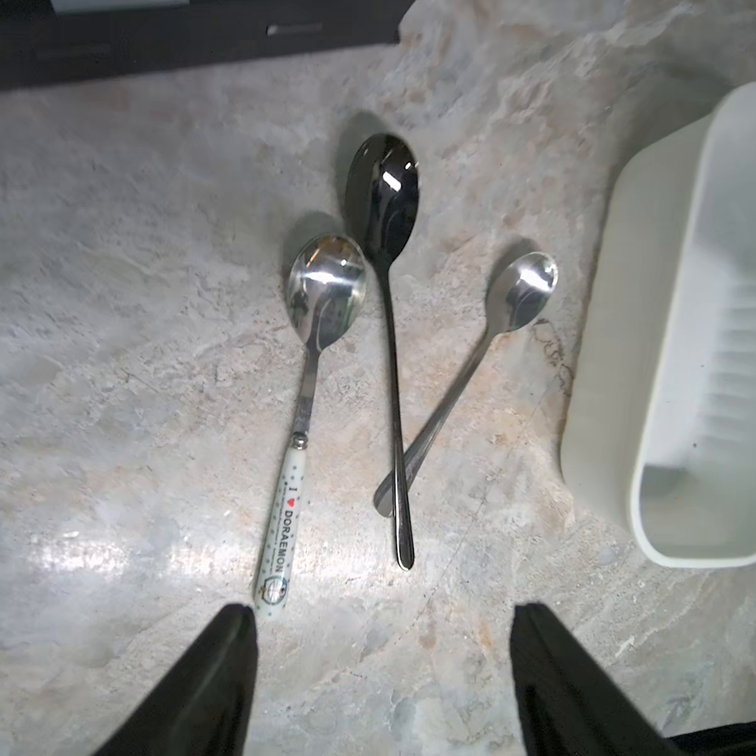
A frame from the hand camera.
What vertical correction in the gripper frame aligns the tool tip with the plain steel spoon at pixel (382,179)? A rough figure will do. Move the gripper 8 centimetres up.
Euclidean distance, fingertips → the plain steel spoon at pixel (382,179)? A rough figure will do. I estimate 16 centimetres.
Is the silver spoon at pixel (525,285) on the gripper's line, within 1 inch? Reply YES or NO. NO
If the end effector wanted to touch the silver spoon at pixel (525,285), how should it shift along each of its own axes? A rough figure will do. It's 8 centimetres right, 3 centimetres up and 17 centimetres forward.
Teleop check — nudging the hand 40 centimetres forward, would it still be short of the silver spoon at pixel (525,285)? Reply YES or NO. NO
